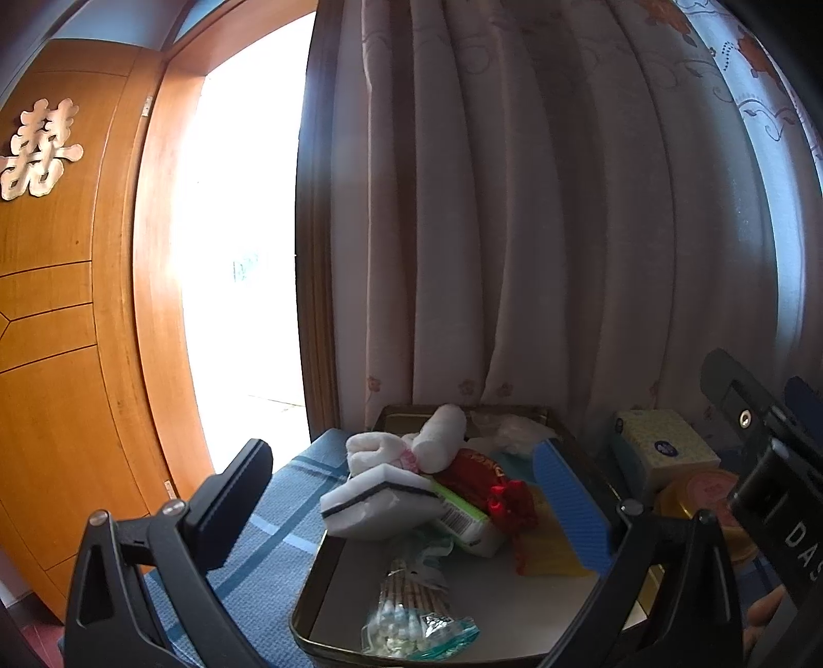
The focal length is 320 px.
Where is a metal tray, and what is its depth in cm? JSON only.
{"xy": [309, 591], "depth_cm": 13.6}
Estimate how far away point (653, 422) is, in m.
0.271
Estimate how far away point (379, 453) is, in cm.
22.6
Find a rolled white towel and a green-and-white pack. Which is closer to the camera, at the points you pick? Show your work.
Rolled white towel: at (443, 437), depth ~ 24.4 cm
Green-and-white pack: at (463, 519), depth ~ 18.5 cm
Comparison: 18.5 < 24.4
Answer: green-and-white pack
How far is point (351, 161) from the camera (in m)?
0.367
